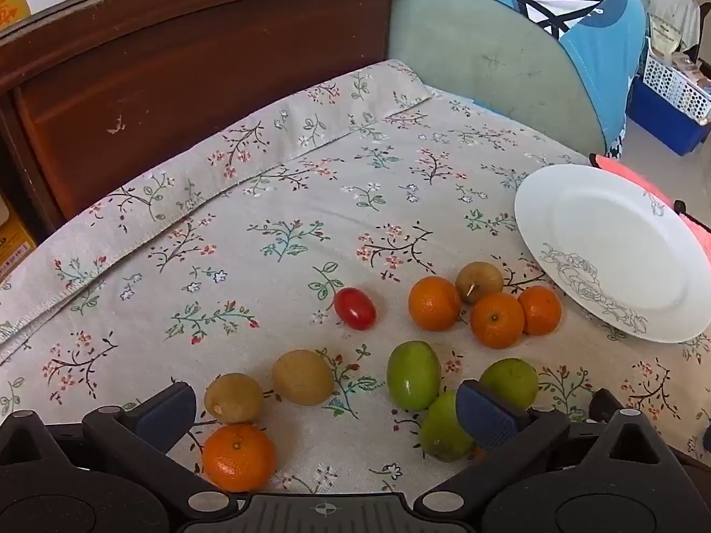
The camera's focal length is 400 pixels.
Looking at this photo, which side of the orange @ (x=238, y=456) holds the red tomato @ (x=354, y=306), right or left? Right.
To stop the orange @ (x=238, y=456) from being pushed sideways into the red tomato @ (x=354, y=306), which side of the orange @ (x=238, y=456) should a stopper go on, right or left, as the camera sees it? Right.
